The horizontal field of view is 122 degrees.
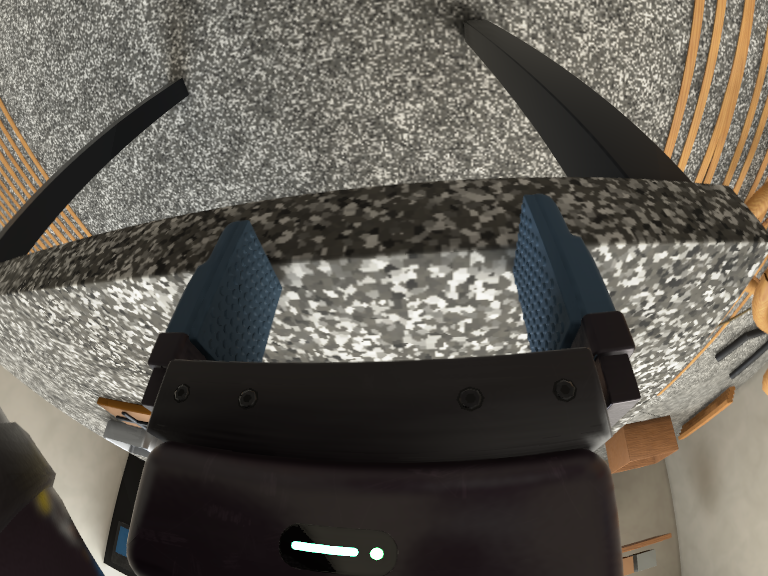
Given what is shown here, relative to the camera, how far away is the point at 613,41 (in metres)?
0.616

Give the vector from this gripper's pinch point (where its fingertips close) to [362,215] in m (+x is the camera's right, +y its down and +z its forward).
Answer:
(-0.010, -0.016, 0.023)

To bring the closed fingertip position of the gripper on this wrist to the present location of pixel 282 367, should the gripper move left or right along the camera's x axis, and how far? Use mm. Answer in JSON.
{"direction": "left", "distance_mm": 22}

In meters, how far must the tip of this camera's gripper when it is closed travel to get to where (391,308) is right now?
0.038

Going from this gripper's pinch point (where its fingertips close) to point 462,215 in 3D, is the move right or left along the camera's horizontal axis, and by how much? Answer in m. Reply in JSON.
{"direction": "right", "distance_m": 0.031}

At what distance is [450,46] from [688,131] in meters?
0.765

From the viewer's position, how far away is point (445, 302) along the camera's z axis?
15.4cm

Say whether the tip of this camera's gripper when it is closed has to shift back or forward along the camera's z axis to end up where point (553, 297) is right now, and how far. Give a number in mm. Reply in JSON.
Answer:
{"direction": "back", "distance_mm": 44}

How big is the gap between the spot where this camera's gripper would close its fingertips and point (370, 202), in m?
0.037

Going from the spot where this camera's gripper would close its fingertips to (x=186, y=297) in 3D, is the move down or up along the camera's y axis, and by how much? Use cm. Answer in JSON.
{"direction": "down", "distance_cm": 1.8}

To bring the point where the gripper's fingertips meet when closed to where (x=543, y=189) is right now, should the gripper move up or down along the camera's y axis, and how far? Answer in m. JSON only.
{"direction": "up", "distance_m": 0.029}

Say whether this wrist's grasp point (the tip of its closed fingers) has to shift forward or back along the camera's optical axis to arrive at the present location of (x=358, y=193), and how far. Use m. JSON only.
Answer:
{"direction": "forward", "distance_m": 0.035}

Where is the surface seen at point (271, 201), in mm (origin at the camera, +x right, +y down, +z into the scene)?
(-57, -44, 174)

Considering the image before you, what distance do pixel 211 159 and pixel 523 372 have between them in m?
1.114

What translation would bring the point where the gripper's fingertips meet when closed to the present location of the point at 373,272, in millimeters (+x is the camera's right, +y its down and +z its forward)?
(-5, 9, 12)

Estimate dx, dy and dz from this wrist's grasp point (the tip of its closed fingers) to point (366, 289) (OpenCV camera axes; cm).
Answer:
(-0.8, 1.6, 2.0)

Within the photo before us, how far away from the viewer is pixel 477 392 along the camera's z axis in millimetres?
61

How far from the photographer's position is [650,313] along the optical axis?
15.3 centimetres

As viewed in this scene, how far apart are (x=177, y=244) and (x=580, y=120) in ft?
0.924

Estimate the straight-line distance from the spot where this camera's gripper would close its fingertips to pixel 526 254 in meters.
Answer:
0.049
